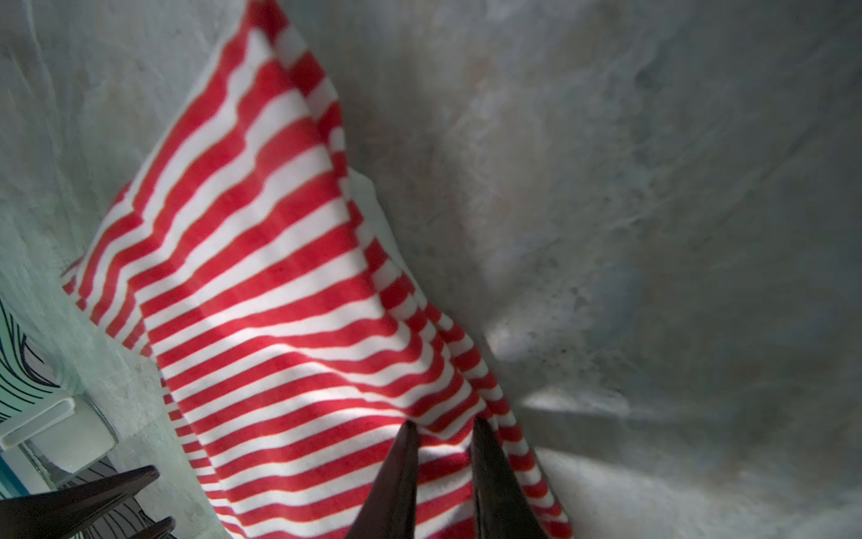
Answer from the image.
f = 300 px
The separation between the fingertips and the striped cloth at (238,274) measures 8 centimeters.
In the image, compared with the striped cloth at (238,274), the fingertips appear lower.
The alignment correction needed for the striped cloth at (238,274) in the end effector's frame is 6 centimeters left and 4 centimeters up.
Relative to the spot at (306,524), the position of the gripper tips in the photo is higher.
